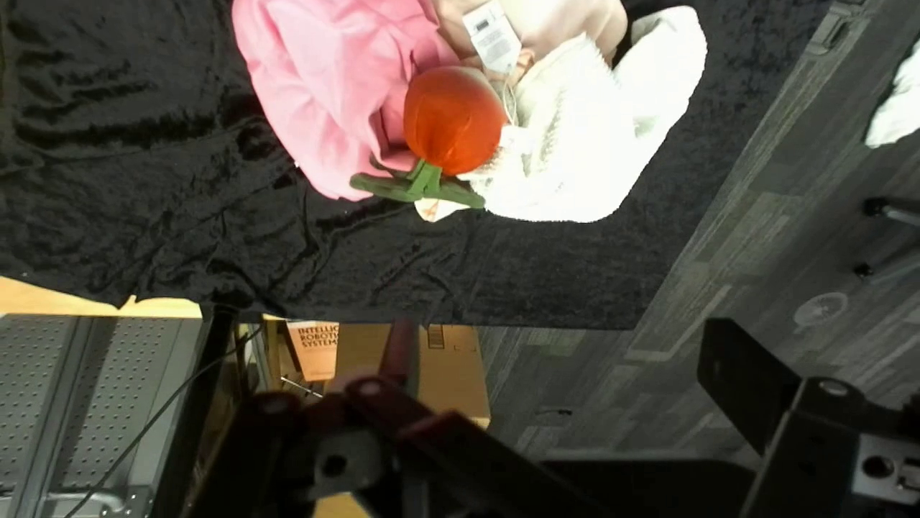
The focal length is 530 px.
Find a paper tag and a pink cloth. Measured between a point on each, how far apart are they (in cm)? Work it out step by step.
Paper tag: at (497, 44), depth ~ 40.4 cm
Pink cloth: at (336, 52), depth ~ 40.4 cm
Offset in the image plane ~ 12.3 cm
Depth offset = 40.4 - 40.4 = 0.0 cm
Straight-line distance = sqrt(offset in the image plane**2 + depth offset**2) = sqrt(12.3**2 + 0.0**2) = 12.3 cm
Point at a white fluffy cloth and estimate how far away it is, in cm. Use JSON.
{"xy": [599, 114], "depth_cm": 39.5}
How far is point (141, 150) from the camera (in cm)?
52.4
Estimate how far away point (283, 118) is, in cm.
47.2
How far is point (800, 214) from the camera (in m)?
1.871
